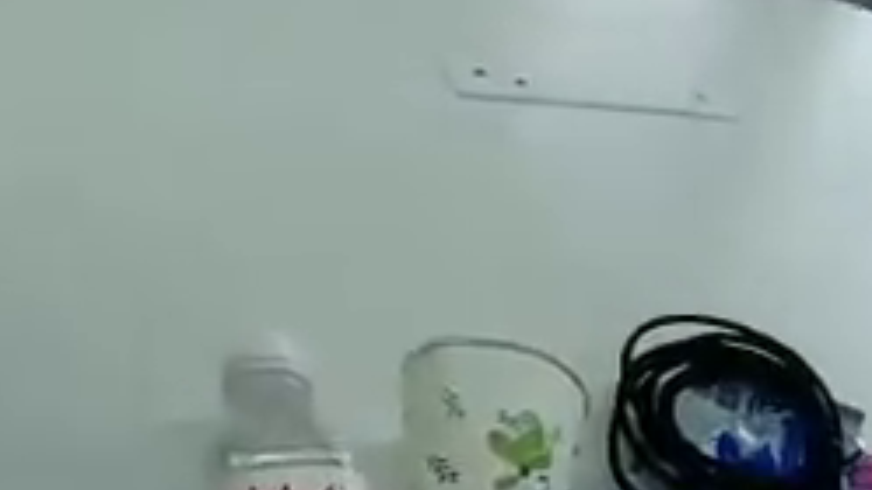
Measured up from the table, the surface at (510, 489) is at 5.7 centimeters.
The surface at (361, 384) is 0.0 centimeters above the table.
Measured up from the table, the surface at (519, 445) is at 6.0 centimeters.
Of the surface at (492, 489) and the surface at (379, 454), the surface at (379, 454) is lower.
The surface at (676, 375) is 1.8 centimeters above the table.
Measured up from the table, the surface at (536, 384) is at 6.4 centimeters.
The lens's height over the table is 23.6 centimeters.
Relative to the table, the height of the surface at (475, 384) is 6.2 centimeters.
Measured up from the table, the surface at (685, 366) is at 2.0 centimeters.
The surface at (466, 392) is 6.1 centimeters above the table.
